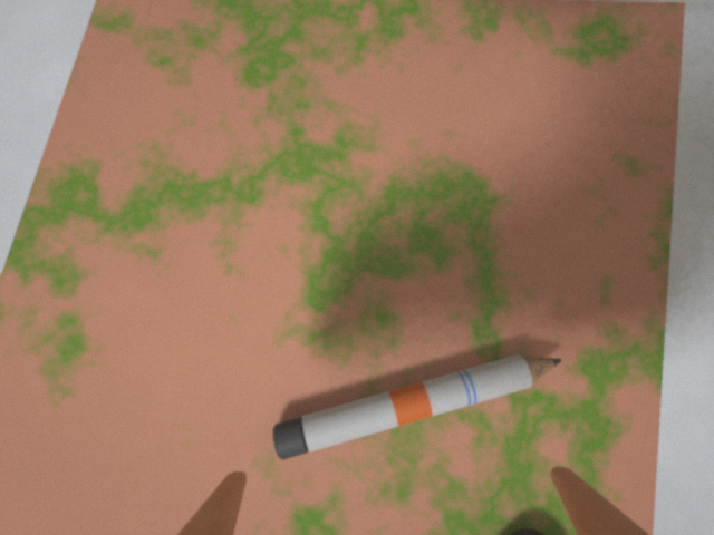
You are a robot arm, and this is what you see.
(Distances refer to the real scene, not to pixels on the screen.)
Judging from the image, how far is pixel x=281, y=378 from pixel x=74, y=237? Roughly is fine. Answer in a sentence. They're about 3 inches apart.
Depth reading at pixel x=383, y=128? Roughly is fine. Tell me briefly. Around 6 inches.
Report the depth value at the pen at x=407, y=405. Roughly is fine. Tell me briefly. 5 inches or so.
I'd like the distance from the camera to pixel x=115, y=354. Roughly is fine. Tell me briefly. 5 inches.
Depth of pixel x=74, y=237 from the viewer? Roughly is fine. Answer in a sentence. Its depth is about 6 inches.
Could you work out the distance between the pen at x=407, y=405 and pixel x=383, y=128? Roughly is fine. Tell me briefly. Straight line: 4 inches.
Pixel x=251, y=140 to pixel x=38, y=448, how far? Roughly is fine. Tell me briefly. Approximately 5 inches.
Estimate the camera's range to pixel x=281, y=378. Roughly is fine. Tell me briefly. 5 inches.
